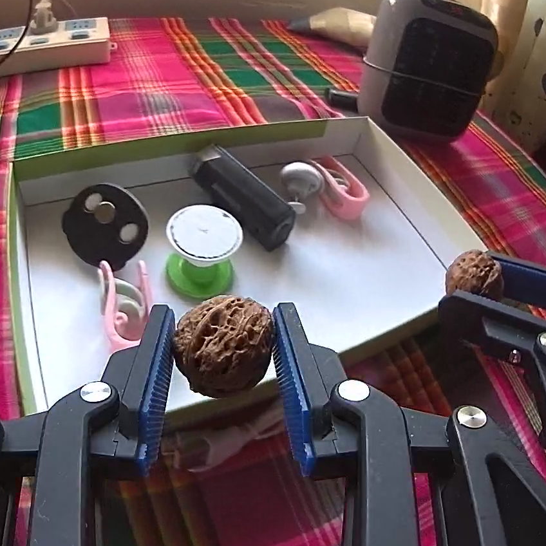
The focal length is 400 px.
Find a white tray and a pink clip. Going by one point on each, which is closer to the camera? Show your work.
White tray: pixel (362, 283), depth ≈ 20.9 cm
Pink clip: pixel (344, 196), depth ≈ 23.1 cm
Depths: 20.9 < 23.1
Closer: white tray
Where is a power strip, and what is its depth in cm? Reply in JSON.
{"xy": [76, 42], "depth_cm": 33.2}
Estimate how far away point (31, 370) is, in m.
0.13
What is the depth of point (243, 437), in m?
0.14
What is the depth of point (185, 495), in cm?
12.6
